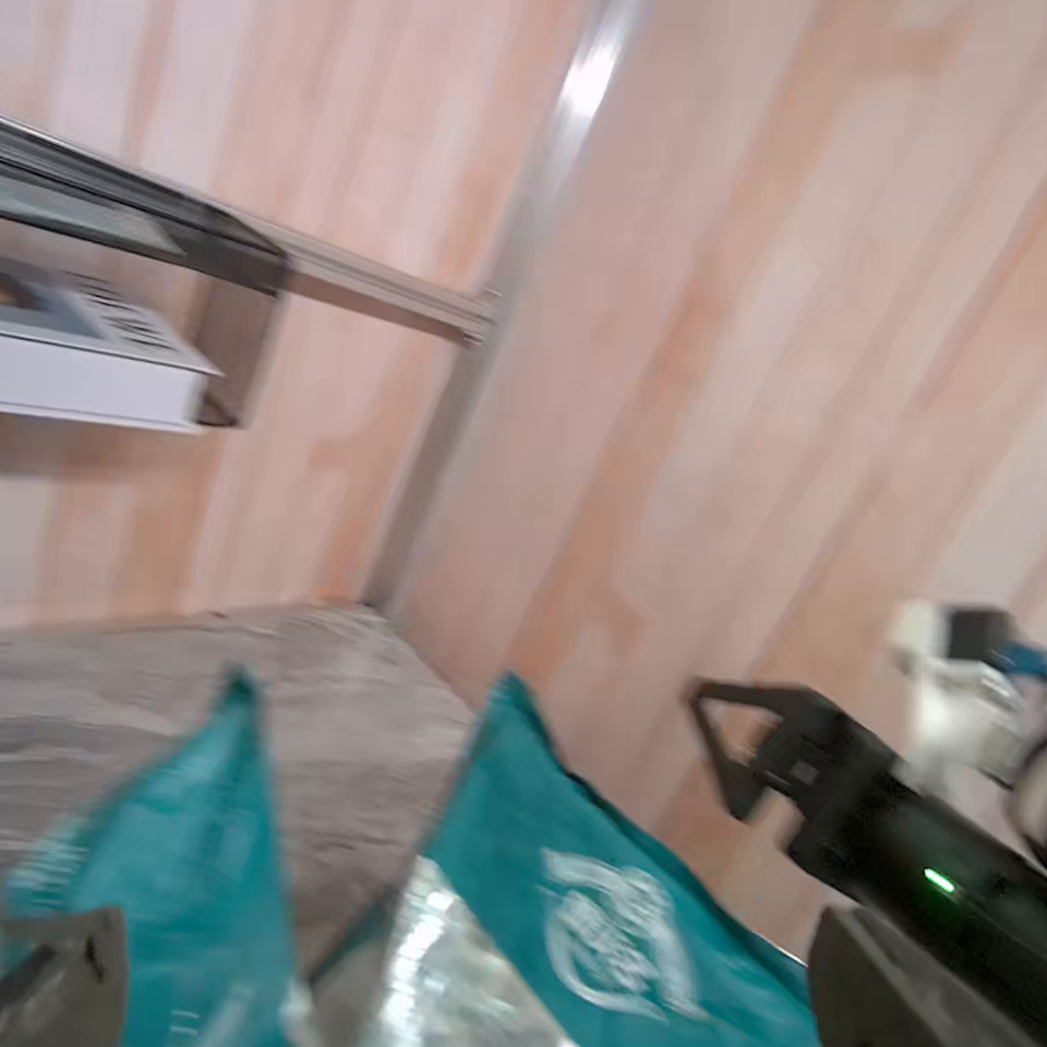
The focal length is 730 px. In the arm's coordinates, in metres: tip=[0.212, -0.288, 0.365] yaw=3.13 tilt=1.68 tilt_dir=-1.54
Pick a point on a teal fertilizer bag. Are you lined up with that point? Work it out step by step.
Teal fertilizer bag: at (581, 943)
Spot straight below the gripper: below the image
Gap right in the image ≈ 0.111 m
Gap up in the image ≈ 0.157 m
Image right, in the arm's axes = (cos(yaw), sin(yaw)) = (cos(3.13), sin(3.13)) = (-1.000, 0.012)
Image up, in the arm's axes = (-sin(yaw), cos(yaw)) = (-0.012, -1.000)
Move = gap right × image right + gap up × image up = 0.111 × (-1.000, 0.012) + 0.157 × (-0.012, -1.000) = (-0.113, -0.156) m
Target = tip + move = (0.212, -0.288) + (-0.113, -0.156) = (0.099, -0.444) m
Distance to move = √((-0.113)² + (-0.156)²) = 0.193 m
Lined up (within 0.02 m)? 0.193 ≥ 0.02, so no
